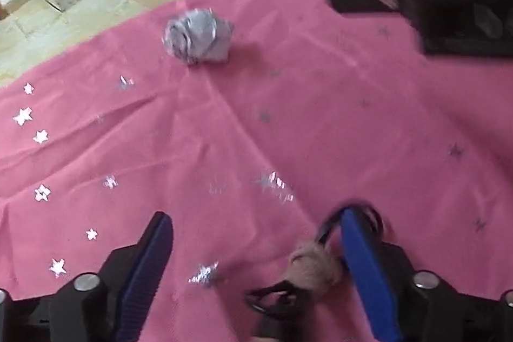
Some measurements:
**Exceeds 1.7 centimeters in width: the paper ball? Format: JSON**
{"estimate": true}

**what is distance of the paper ball to the camera
Use cm. A rough figure will do. Format: JSON**
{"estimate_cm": 18}

